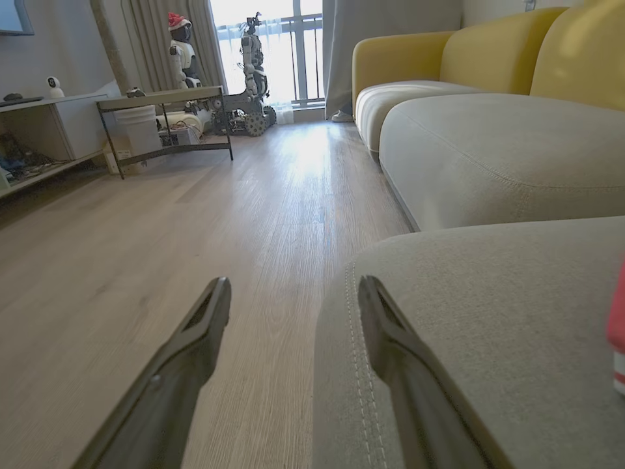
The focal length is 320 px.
Q1. Identify whichever of the spot at (225,63) and the spot at (290,226) lies farther from the camera.
A1. spot at (225,63)

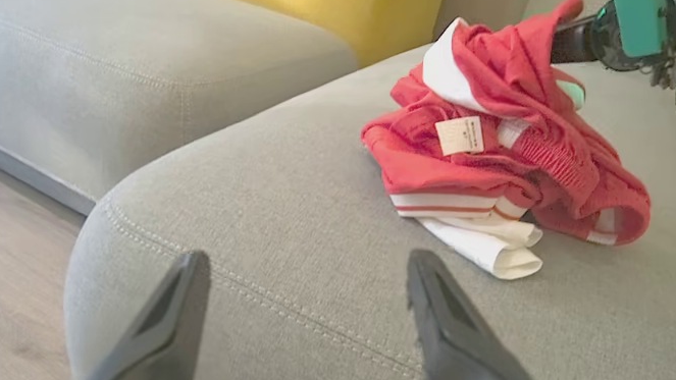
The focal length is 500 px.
Q2. Identify whichever of the spot at (31,359) and the spot at (252,331) lies farther from the camera.
A2. spot at (31,359)

